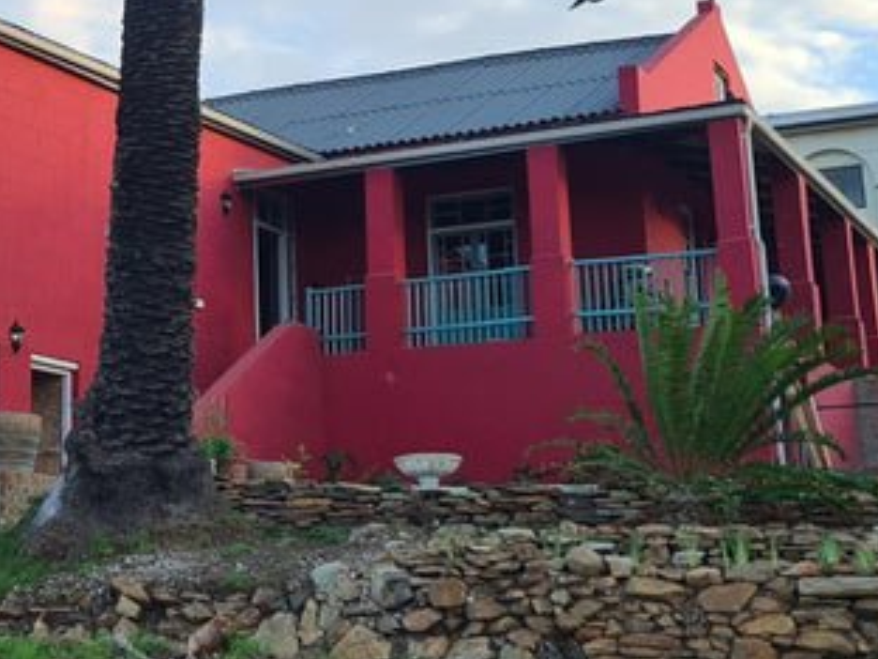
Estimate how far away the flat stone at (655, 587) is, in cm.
975.0
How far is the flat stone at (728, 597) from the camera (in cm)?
962.5
